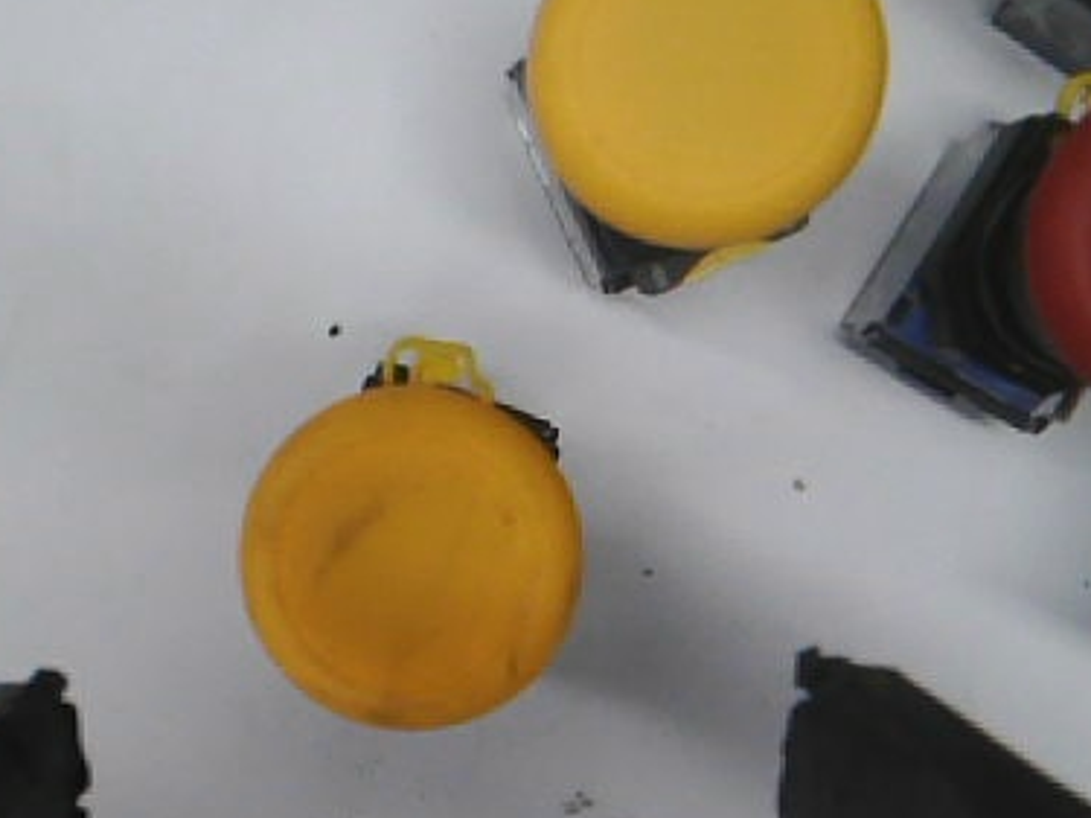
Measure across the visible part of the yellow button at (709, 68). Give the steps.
Actual span: about 3.8 cm
Edges: (528, 68), (885, 68)
Span in the image = 885 - 528 = 357 px
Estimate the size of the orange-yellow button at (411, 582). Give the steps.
Actual span: about 3.8 cm
Edges: (411, 385), (411, 726)
Span in the image = 726 - 385 = 341 px
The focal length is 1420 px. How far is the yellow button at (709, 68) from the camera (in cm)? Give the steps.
Depth = focal length * actual span / span in the image = 1420 * 3.8 / 357 = 15.1 cm
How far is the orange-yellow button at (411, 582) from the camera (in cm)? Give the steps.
Depth = focal length * actual span / span in the image = 1420 * 3.8 / 341 = 15.8 cm
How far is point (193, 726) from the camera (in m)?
0.234
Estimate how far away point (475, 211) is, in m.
0.230
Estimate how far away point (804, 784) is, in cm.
12.4
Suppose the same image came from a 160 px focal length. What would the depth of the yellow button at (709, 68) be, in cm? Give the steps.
Depth = focal length * actual span / span in the image = 160 * 3.8 / 357 = 1.7 cm
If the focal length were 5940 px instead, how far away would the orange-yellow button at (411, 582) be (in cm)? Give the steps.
Depth = focal length * actual span / span in the image = 5940 * 3.8 / 341 = 66.2 cm
